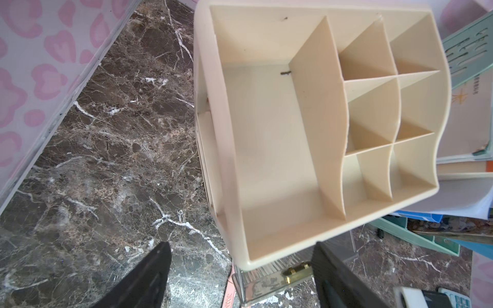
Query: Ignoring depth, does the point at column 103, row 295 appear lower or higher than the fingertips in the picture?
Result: lower
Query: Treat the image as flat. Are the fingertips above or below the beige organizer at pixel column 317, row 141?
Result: below
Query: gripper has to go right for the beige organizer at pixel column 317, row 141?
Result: yes
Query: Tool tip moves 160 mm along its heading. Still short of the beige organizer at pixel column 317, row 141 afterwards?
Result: no
